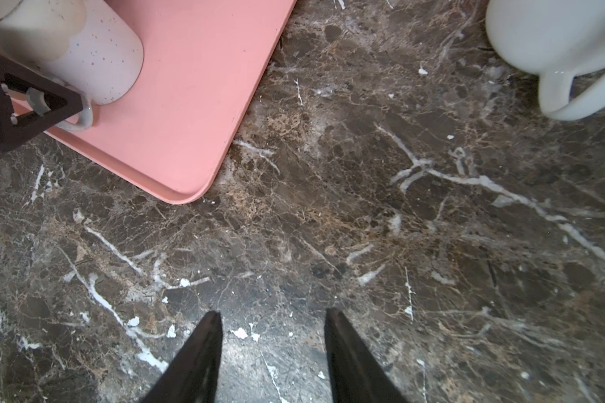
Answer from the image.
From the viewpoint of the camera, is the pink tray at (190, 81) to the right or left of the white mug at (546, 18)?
Left.
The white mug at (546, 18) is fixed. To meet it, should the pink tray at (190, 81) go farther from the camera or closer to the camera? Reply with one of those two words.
Closer.
